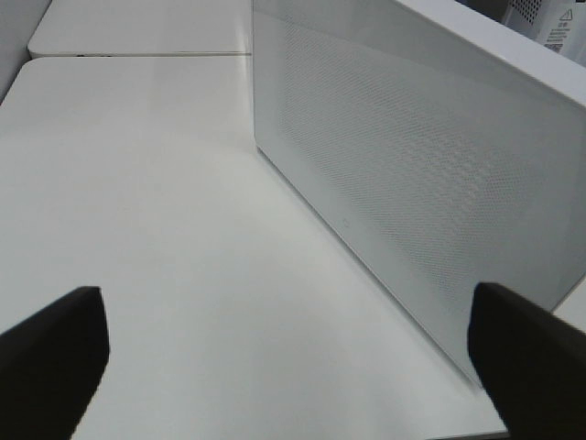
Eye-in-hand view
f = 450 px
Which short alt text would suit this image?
A robot gripper's view of a pale surface beside a slanted, finely dotted panel.
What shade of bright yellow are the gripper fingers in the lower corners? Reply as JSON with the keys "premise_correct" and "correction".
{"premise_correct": false, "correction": "The gripper fingers are black, not bright yellow."}
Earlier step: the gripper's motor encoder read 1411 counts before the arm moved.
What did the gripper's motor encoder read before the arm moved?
1411 counts
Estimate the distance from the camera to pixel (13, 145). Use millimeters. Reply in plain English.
The estimated depth of pixel (13, 145) from the camera is 541 millimeters.
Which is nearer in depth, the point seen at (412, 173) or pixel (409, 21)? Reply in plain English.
Looking at the point seen at (412, 173) and pixel (409, 21), the camera sits closer to pixel (409, 21).
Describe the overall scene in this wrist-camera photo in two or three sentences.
A plain, pale surface fills much of the view, with a large panel of finely dotted texture and a smooth white edge slanting across the right side. Dark gripper fingers show at the lower left and lower right. Part of a white object with a dark mesh area and a printed label is visible in the top right corner.
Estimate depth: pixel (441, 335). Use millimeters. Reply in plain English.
Judging by eye, pixel (441, 335) is 373 millimeters from the camera.
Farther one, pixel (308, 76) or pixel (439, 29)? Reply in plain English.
Of pixel (308, 76) and pixel (439, 29), the one farther from the camera is pixel (308, 76).
